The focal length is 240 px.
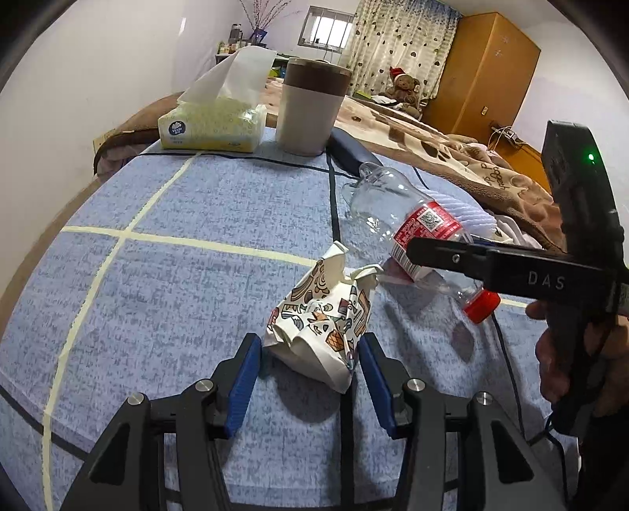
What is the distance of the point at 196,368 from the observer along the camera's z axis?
0.10m

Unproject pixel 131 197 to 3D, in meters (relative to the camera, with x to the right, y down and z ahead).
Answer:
(-0.169, -0.059, 0.176)

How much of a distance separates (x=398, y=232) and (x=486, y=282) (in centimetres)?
7.9

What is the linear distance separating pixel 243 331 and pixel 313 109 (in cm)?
26.9

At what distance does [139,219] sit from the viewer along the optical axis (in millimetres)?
159

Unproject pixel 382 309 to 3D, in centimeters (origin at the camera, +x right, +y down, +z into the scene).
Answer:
(4.6, 3.6, 15.7)

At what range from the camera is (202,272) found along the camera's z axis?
5.60 inches

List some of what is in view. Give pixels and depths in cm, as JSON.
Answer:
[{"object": "crumpled patterned paper cup", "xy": [321, 321], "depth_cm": 11.1}, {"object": "blue-clothed counter", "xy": [176, 295], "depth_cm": 12.6}]

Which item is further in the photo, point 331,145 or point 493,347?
point 331,145

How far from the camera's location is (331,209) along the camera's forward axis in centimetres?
22.6

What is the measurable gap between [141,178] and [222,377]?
0.23 meters

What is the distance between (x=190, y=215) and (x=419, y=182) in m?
0.33

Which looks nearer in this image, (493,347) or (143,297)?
(143,297)

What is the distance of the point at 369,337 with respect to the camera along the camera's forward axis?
109 mm

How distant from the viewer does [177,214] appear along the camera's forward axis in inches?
6.85

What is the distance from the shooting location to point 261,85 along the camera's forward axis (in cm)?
25.8

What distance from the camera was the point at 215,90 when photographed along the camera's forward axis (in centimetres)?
22.5

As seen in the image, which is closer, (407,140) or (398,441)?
(398,441)
